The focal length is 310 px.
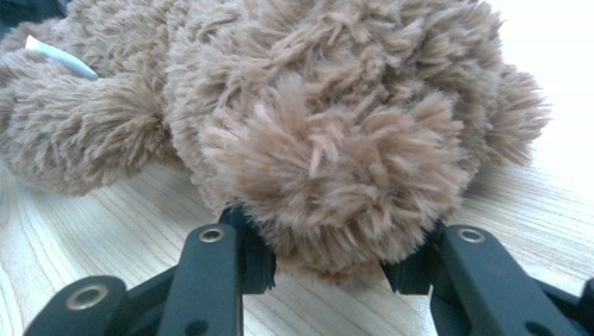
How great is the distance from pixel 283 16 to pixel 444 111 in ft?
0.140

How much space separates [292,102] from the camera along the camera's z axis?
6.6cm

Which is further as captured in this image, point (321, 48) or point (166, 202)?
point (166, 202)

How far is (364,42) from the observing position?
0.219 ft

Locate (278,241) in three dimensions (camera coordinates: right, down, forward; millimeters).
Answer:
(-4, 18, 75)

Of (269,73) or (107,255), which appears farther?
(107,255)

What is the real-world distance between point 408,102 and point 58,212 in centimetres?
27.1

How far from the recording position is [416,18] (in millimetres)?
69

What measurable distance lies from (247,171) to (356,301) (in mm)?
81

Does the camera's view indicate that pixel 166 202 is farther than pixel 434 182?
Yes

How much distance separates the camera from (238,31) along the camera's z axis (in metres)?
0.073

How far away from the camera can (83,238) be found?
201 millimetres

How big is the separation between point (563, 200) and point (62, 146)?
0.718ft

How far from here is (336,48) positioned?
2.64 inches

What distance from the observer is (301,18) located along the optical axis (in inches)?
2.72

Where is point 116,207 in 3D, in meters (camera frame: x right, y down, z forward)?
(-0.127, 0.027, 0.214)

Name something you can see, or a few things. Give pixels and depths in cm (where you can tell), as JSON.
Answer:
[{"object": "white tag", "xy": [59, 59]}, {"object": "rounded brown tuft", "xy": [329, 174], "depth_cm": 6.6}]

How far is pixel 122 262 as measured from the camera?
6.88 inches
